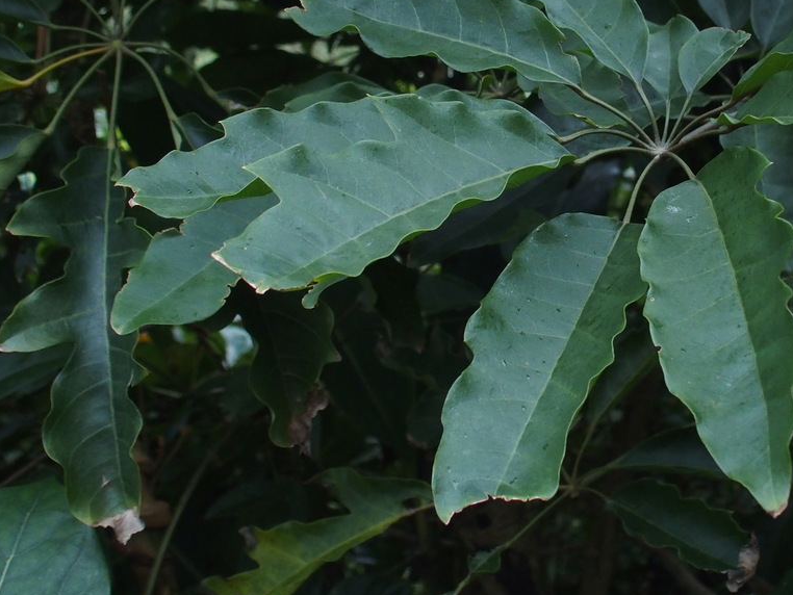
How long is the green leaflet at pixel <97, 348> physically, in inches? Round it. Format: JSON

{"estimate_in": 7}

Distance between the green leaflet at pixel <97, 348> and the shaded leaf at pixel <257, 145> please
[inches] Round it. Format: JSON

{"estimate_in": 6}

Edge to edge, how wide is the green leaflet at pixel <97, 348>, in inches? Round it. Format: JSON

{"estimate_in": 2}

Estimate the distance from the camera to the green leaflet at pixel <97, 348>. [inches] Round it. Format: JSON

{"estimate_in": 25}

